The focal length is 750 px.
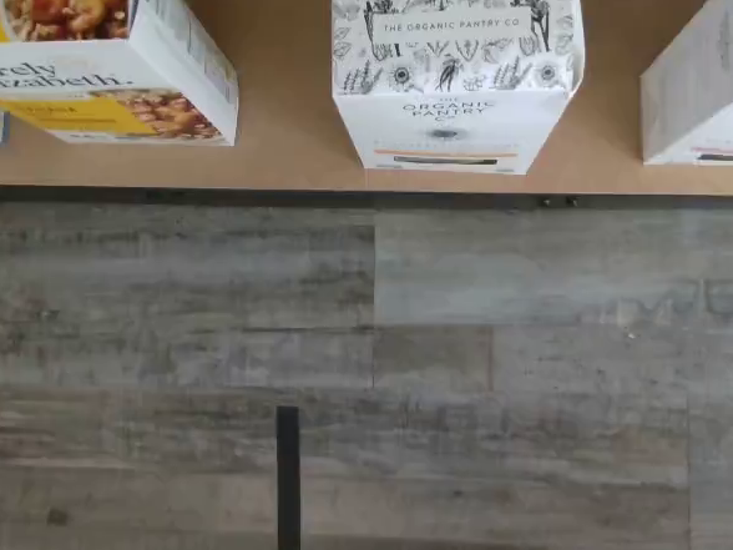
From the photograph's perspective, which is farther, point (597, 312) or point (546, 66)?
point (597, 312)

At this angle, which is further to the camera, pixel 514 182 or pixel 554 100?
pixel 514 182

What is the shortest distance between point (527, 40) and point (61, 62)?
0.240 meters

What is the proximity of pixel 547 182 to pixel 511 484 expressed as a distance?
23.9cm

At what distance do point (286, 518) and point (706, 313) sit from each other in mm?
373

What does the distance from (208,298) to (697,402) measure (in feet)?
1.317

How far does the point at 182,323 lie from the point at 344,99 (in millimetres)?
317

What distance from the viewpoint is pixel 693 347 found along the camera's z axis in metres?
0.593

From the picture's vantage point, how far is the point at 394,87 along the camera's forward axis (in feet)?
1.231

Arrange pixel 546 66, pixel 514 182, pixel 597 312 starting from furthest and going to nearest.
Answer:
pixel 597 312 > pixel 514 182 > pixel 546 66

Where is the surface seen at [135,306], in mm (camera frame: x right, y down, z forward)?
(-196, 26, 639)

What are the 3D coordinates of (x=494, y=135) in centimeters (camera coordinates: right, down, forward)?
(7.5, -8.1, 44.0)

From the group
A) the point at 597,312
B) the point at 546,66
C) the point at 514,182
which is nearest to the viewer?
the point at 546,66

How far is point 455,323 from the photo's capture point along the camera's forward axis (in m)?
0.613

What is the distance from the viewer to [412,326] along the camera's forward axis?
61.7 cm

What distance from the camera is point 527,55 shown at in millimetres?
366

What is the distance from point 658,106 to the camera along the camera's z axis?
50.1 centimetres

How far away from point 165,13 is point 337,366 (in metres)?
0.314

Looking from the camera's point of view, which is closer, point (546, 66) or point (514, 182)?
point (546, 66)

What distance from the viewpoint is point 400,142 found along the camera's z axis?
465 mm

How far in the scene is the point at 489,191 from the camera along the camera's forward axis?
0.552m

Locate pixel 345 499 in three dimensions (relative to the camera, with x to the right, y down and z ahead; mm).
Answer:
(-17, 182, 610)

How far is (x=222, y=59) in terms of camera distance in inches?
20.77
